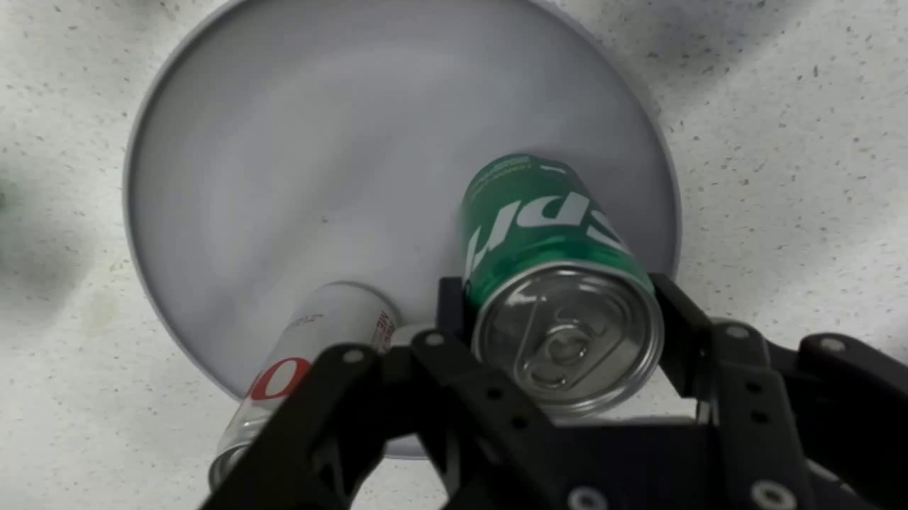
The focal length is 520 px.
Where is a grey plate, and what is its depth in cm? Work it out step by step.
Location: (332, 108)
Edge pixels: (129, 230), (628, 87)
Apparent size = √((628 − 129)² + (230 − 87)²) = 519 px
Real size ≈ 24.1 cm
Depth = focal length × real size / apparent size = 520 × 24.1 / 519 = 24.1 cm
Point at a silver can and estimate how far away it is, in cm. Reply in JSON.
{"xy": [345, 314], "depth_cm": 25.3}
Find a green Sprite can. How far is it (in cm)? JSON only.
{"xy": [559, 285], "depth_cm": 13.6}
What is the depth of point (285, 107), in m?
0.231
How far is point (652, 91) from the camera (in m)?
0.224
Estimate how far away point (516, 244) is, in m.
0.145
